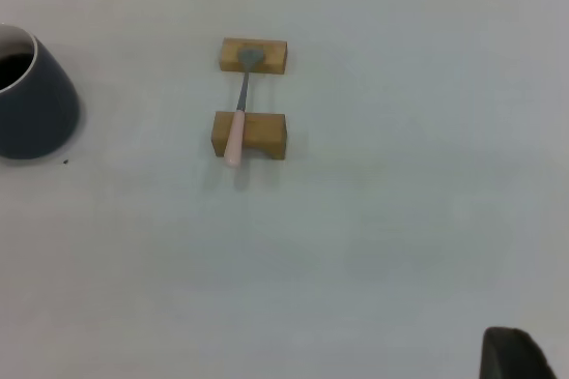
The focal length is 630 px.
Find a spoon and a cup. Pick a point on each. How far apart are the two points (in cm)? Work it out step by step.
Spoon: at (251, 57), depth ≈ 60.9 cm
Cup: at (34, 101), depth ≈ 51.5 cm
Gap in the image plane ≈ 17.5 cm
Depth gap = 60.9 − 51.5 = 9.4 cm
Distance = √(gap in the image plane² + depth gap²) = √(17.5² + 9.4²) = 19.9 cm
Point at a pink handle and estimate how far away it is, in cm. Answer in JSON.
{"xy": [234, 143], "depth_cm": 53.3}
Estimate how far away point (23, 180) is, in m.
0.550
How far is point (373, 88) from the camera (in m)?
0.603
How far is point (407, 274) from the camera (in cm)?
50.7
